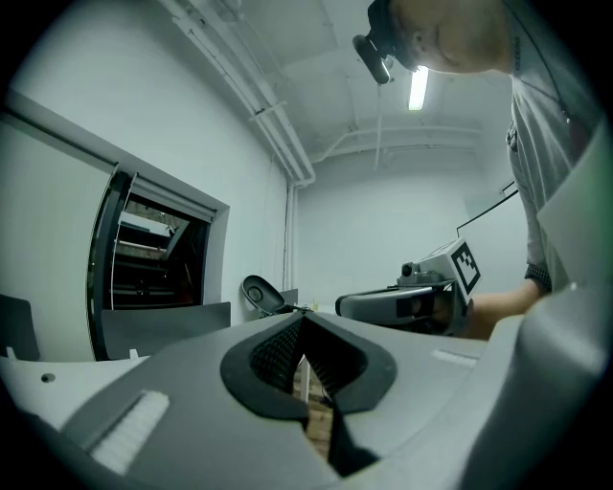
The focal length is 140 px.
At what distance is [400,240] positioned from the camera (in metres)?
1.85

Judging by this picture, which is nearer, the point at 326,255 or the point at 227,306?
the point at 227,306

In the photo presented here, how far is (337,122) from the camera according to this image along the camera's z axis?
6.404 feet

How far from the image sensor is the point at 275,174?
1.97 meters

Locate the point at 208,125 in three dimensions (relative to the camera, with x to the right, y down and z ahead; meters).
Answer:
(-0.792, -0.966, 0.872)

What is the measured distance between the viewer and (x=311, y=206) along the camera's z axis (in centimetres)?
245.3

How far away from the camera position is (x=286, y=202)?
90.69 inches

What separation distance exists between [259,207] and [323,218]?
3.680ft

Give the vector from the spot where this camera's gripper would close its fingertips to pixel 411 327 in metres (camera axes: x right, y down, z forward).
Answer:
(0.118, 0.047, 0.021)

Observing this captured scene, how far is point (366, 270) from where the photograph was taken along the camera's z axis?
76.23 inches

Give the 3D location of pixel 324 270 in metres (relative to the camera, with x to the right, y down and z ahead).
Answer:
(0.309, 0.434, 2.146)

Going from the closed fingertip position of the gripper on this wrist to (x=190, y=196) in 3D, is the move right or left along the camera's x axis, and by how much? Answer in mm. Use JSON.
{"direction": "left", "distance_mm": 876}

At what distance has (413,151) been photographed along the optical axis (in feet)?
6.61

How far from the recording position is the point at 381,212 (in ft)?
6.64

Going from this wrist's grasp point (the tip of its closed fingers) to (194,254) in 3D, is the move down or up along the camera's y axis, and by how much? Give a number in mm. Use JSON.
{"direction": "down", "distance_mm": 60}

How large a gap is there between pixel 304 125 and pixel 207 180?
2002 mm

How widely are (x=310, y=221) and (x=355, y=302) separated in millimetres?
2289

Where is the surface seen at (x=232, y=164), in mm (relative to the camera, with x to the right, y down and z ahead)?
(-665, -725, 1172)

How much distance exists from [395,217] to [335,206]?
3.100 feet

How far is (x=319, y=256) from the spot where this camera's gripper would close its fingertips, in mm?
2130

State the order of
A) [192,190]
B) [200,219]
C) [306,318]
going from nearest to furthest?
[306,318], [192,190], [200,219]

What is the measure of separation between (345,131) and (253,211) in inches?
83.62

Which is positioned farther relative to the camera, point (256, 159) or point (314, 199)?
point (314, 199)

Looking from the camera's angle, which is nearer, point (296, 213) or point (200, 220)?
point (200, 220)

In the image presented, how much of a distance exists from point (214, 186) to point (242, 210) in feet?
1.21

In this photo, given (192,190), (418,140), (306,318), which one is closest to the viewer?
(306,318)

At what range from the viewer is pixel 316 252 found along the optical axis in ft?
7.38
